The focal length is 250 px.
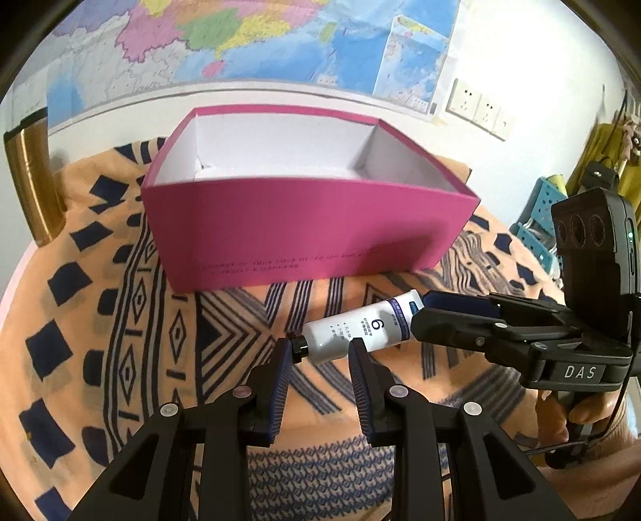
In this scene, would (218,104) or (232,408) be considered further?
(218,104)

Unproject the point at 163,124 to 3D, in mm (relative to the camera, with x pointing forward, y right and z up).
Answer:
(280, -259, 259)

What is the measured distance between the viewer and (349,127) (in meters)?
0.34

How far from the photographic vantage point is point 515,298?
0.15 metres

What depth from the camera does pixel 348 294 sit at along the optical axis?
22.7 centimetres

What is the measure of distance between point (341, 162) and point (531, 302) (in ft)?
1.17

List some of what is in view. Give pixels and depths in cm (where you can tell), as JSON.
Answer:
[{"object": "paper map", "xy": [240, 40]}, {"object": "glossy white plastic tube", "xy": [361, 329], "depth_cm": 13.7}, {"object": "rectangular cardboard box", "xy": [305, 225], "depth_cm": 17.4}, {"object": "perforated blue crate", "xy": [541, 209]}, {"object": "smooth brass-coloured cylinder", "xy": [34, 180]}, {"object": "soft peach cloth", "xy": [120, 321], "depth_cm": 15.6}]

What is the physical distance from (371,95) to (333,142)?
12.8 cm

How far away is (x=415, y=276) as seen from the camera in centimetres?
26.1

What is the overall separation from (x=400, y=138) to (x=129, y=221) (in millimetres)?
387

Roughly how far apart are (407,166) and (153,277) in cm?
33.5

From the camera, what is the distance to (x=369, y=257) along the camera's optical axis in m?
0.23

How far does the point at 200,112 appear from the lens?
0.25 metres

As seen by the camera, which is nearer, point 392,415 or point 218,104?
point 392,415

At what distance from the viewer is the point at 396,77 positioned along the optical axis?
12.45 inches

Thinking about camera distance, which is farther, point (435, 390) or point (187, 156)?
point (187, 156)

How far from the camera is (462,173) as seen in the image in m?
0.48

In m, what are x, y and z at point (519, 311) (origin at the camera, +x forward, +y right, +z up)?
(0.138, 0.146, -0.022)
